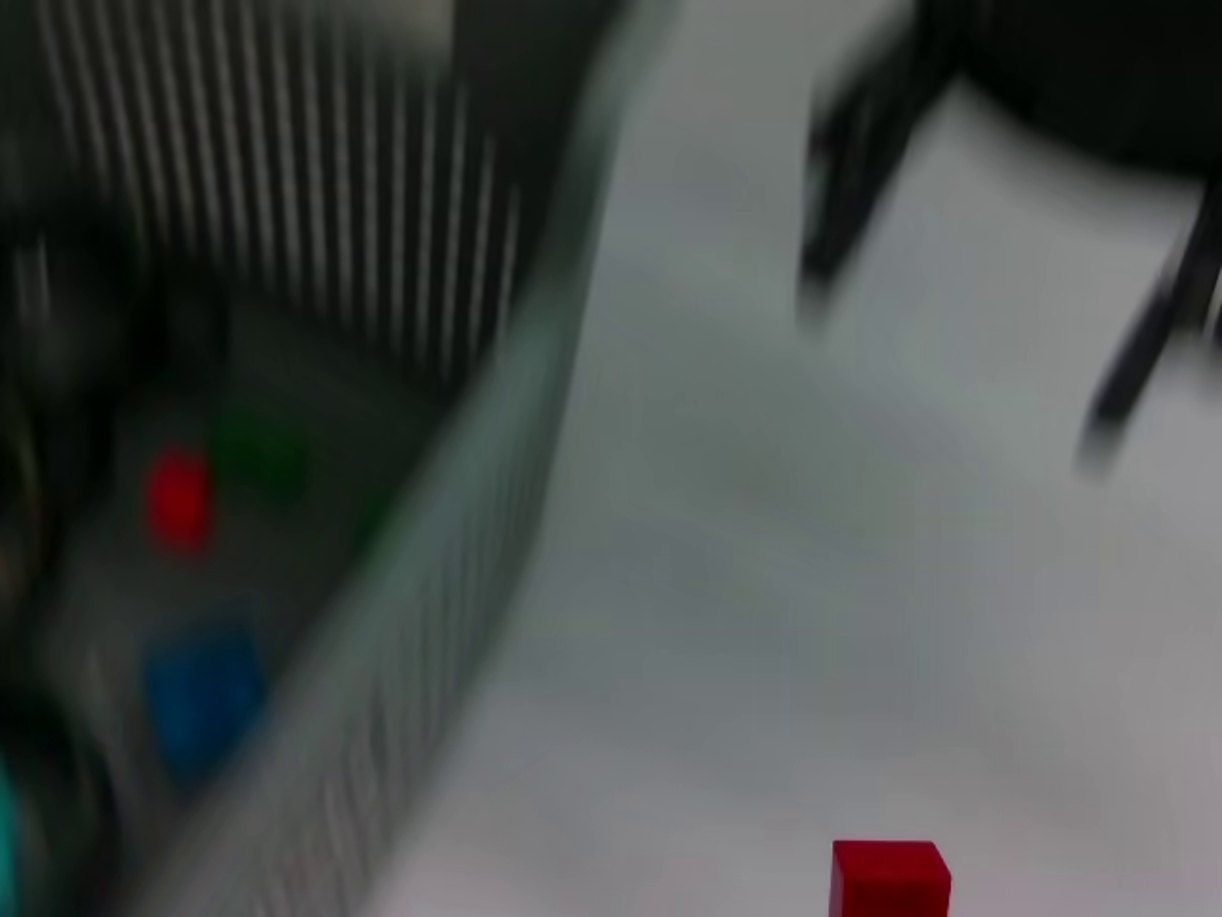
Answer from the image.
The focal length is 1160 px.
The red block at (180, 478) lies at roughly 15 inches from the camera.
